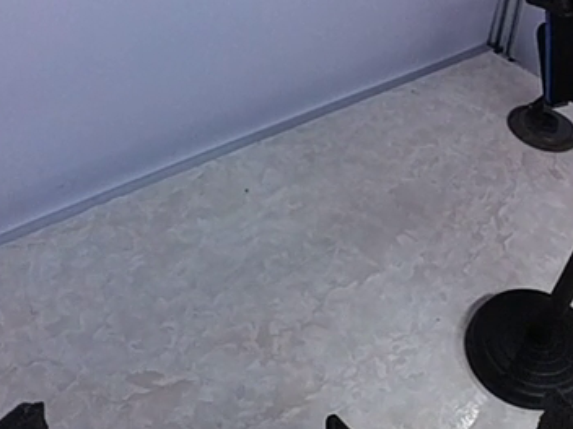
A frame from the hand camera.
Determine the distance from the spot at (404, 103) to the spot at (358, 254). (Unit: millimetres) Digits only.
264
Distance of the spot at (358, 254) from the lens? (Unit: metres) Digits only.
0.515
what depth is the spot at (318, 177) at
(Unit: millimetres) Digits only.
591
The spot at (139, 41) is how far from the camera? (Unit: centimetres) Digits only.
51.1
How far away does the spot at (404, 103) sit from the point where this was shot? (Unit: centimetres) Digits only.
69.7
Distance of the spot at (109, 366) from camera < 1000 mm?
Yes.
